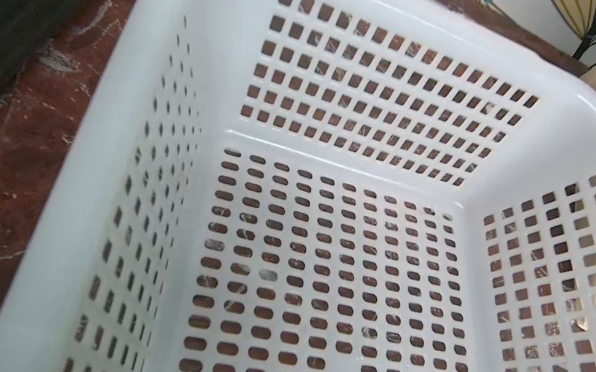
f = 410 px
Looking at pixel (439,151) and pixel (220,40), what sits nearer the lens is pixel (220,40).
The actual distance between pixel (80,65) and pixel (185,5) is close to 0.118 m.
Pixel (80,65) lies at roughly 0.246 m from the camera.
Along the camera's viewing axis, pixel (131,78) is 0.131 m out.
